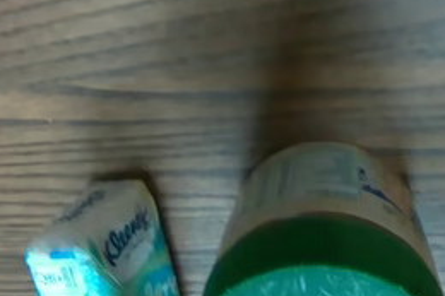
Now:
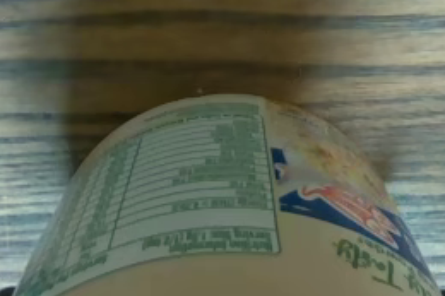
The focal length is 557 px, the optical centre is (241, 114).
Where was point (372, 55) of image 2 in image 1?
[413, 168]
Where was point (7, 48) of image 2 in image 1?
[227, 162]
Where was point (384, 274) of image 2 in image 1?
moved
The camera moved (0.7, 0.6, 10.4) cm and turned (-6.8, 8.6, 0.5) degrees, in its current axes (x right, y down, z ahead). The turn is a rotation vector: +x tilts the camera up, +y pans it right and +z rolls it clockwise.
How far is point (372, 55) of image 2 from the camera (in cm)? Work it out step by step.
Match in image 1: (413, 168)
Lens distortion: small
Without the rotation = (413, 168) rotated by (6.8, -8.6, -0.5) degrees = (324, 100)
Shift in x = 324 - 372 = -48 px
Pixels from centre = 324 - 241 = 83 px
Depth = (focal length * move right - pixels from centre * move ahead) / shift = (557 * 0.7 - 83 * 10.4) / (-48) = (389.9 - 863.2) / (-48) = -473.3 / (-48) = 9.9 cm
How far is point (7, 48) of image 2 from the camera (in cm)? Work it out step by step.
Match in image 1: (227, 162)
Lens distortion: small
Without the rotation = (227, 162) rotated by (6.8, -8.6, -0.5) degrees = (143, 96)
Shift in x = 143 - 7 = 136 px
Pixels from centre = 143 - 241 = -98 px
Depth = (focal length * move right - pixels from centre * move ahead) / shift = (557 * 0.7 - (-98) * 10.4) / 136 = (389.9 - (-1019.2)) / 136 = 1409.1 / 136 = 10.4 cm
